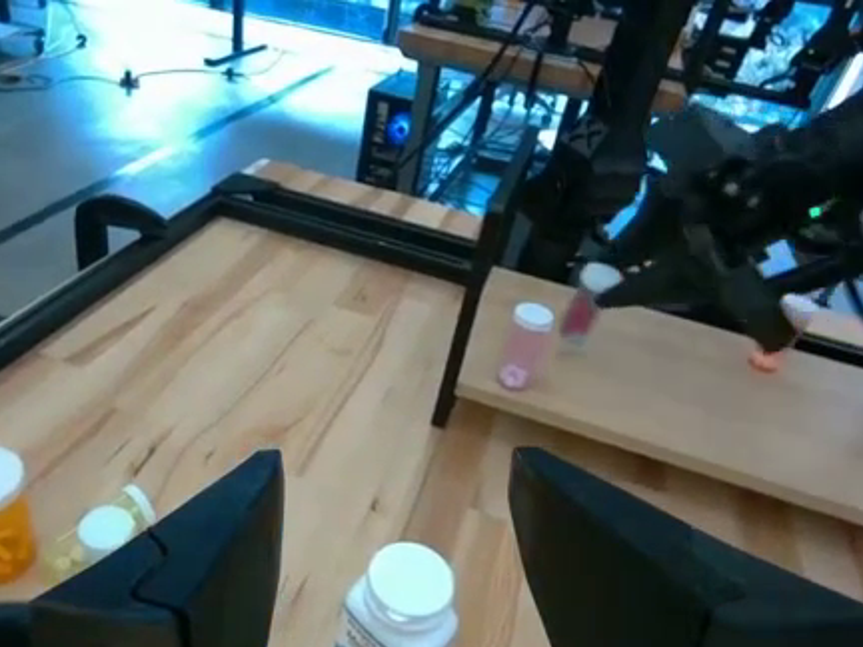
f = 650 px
TCP correction for the small white-capped bottle at (400, 620) - right by 1 inch; down by 6 inches
